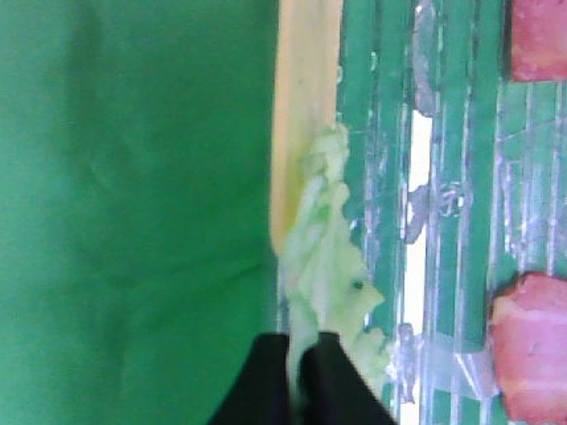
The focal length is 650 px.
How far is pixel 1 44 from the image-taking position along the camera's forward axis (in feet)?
0.57

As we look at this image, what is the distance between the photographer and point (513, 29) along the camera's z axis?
0.21 metres

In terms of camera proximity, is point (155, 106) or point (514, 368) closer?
point (155, 106)

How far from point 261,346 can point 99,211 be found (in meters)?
0.09

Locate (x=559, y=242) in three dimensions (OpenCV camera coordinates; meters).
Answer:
(0.094, 0.010, 0.222)

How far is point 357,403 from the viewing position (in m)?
0.09

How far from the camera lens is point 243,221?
0.19m

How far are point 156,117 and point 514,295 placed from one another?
5.01 inches

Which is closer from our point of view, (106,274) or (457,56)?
(106,274)

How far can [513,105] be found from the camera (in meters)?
0.21

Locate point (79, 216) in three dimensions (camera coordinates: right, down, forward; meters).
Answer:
(-0.057, 0.001, 0.182)

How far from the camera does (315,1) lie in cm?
19.1

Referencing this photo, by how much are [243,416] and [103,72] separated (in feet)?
0.40

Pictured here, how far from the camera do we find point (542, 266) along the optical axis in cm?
22.1

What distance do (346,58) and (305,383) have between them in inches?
4.76

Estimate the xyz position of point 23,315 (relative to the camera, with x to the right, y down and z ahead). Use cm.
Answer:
(-7.1, 2.8, 18.1)

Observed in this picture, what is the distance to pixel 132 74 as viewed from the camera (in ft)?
0.60

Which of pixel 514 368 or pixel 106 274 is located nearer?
pixel 106 274

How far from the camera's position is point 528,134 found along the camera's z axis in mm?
215

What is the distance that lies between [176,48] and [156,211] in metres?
0.05

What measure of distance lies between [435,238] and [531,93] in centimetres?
5.8
